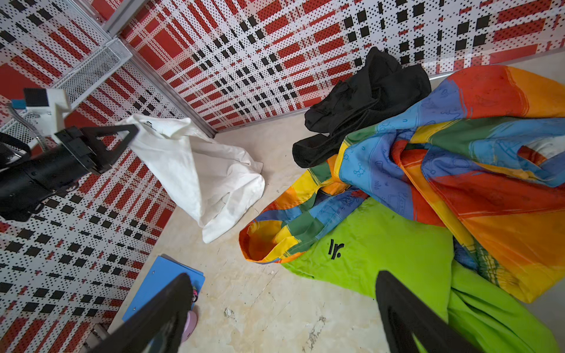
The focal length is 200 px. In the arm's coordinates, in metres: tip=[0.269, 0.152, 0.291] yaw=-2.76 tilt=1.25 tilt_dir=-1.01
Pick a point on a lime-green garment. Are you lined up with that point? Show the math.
Lime-green garment: at (385, 241)
Spot straight below the gripper: (378, 336)
Gap right in the picture ≈ 0.049 m
Gap up in the picture ≈ 0.092 m
Picture right, in the arm's axes = (cos(yaw), sin(yaw)) = (cos(-2.76), sin(-2.76)) = (-0.928, -0.372)
Picture up, in the arm's axes = (-sin(yaw), cos(yaw)) = (0.372, -0.928)
Move = gap right × picture right + gap up × picture up = 0.049 × (-0.928, -0.372) + 0.092 × (0.372, -0.928) = (-0.011, -0.104) m
Goal = tip + move = (0.269, 0.152) + (-0.011, -0.104) = (0.258, 0.048) m
Length of the move = √((-0.011)² + (-0.104)²) = 0.105 m
Lined up (within 0.02 m)? 0.105 ≥ 0.02, so no
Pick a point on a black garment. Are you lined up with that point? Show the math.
Black garment: at (381, 91)
Spot straight below the gripper: (378, 336)
Gap right in the picture ≈ 0.138 m
Gap up in the picture ≈ 0.374 m
Picture right, in the arm's axes = (cos(yaw), sin(yaw)) = (cos(-2.76), sin(-2.76)) = (-0.928, -0.372)
Picture up, in the arm's axes = (-sin(yaw), cos(yaw)) = (0.372, -0.928)
Move = gap right × picture right + gap up × picture up = 0.138 × (-0.928, -0.372) + 0.374 × (0.372, -0.928) = (0.011, -0.398) m
Goal = tip + move = (0.269, 0.152) + (0.011, -0.398) = (0.280, -0.246) m
Length of the move = √(0.011² + (-0.398)²) = 0.398 m
Lined up (within 0.02 m)? 0.398 ≥ 0.02, so no
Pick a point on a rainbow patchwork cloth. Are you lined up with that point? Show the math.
Rainbow patchwork cloth: at (462, 163)
Spot straight below the gripper: (378, 336)
Gap right in the picture ≈ 0.165 m
Gap up in the picture ≈ 0.147 m
Picture right, in the arm's axes = (cos(yaw), sin(yaw)) = (cos(-2.76), sin(-2.76)) = (-0.928, -0.372)
Picture up, in the arm's axes = (-sin(yaw), cos(yaw)) = (0.372, -0.928)
Move = gap right × picture right + gap up × picture up = 0.165 × (-0.928, -0.372) + 0.147 × (0.372, -0.928) = (-0.098, -0.198) m
Goal = tip + move = (0.269, 0.152) + (-0.098, -0.198) = (0.171, -0.046) m
Length of the move = √((-0.098)² + (-0.198)²) = 0.221 m
Lined up (within 0.02 m)? 0.221 ≥ 0.02, so no
